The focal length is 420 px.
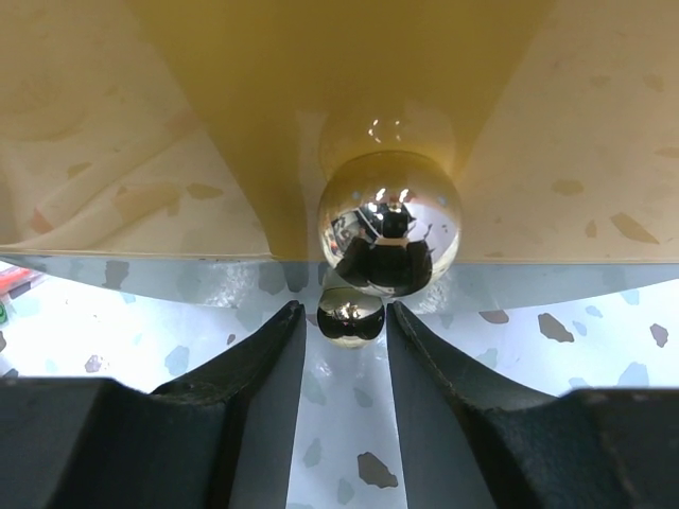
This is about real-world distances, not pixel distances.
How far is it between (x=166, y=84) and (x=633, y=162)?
11.6cm

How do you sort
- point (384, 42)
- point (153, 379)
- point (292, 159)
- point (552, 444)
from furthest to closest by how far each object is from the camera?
point (153, 379) > point (292, 159) > point (384, 42) > point (552, 444)

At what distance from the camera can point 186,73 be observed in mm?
86

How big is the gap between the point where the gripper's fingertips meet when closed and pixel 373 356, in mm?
53

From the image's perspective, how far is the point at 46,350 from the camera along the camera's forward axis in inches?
7.49

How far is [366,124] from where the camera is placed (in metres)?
0.097

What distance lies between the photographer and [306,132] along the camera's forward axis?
99mm

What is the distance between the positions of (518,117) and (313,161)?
5.0 centimetres

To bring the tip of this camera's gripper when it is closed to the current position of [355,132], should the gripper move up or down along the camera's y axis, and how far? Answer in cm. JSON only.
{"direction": "up", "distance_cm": 4.8}

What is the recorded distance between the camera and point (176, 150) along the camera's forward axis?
0.345 ft

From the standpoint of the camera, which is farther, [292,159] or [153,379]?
[153,379]

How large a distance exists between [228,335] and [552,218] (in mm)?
145

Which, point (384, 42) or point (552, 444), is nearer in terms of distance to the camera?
point (552, 444)

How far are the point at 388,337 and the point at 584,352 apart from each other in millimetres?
112

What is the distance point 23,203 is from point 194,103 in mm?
70

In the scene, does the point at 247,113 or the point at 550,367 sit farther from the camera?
the point at 550,367

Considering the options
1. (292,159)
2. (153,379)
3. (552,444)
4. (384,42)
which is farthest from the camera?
(153,379)

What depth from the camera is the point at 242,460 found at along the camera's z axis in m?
0.065

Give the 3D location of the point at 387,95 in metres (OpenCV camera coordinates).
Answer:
(0.009, -0.036, 0.091)

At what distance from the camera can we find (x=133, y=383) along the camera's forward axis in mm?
187

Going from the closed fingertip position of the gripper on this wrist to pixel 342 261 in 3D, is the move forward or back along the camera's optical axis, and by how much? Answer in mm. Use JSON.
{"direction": "back", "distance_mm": 46}

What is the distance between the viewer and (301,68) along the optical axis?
0.084m

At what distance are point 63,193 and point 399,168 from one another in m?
0.097

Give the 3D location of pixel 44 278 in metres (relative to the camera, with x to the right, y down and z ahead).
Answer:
(-0.148, 0.008, 0.201)

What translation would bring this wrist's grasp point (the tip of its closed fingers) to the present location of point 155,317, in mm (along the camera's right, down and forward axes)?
(-90, 9, 47)

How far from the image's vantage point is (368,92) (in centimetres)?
9.0

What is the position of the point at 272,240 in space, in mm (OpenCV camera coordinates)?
(-25, -7, 140)
